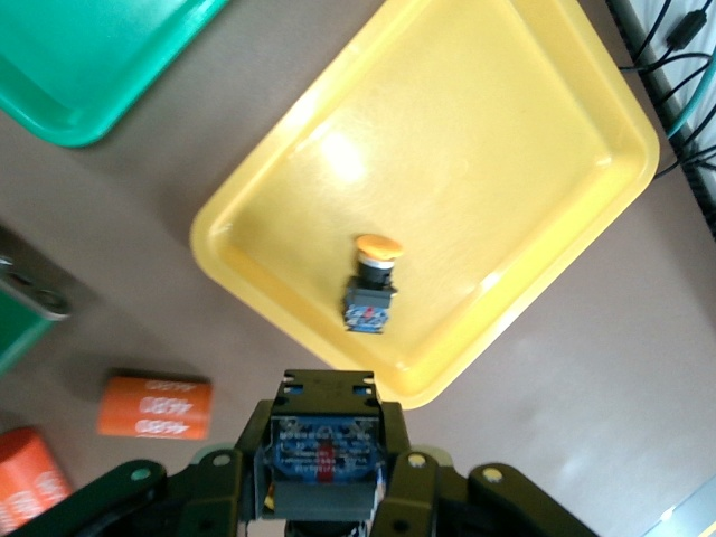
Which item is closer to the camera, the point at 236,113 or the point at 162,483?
the point at 162,483

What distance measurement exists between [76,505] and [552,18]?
0.389 m

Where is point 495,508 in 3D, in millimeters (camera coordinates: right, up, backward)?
(31, -55, -99)

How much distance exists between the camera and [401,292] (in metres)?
0.394

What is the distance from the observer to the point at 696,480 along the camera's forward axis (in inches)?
23.42

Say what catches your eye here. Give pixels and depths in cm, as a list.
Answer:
- button (326, 443): 12.9 cm
- yellow tray (503, 147): 37.0 cm

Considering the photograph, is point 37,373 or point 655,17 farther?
point 655,17

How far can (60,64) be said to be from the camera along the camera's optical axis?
281 mm

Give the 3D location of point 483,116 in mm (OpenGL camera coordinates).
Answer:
(102, 127, -357)

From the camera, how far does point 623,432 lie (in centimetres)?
52.7

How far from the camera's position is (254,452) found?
12.4cm

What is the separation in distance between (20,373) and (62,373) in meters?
0.028

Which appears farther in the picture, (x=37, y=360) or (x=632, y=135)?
(x=632, y=135)

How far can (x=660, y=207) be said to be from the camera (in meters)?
0.429

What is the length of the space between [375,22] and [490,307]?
258mm

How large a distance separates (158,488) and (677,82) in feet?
1.657

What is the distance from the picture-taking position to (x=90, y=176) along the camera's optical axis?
306 mm

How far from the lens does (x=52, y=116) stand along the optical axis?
27.8cm
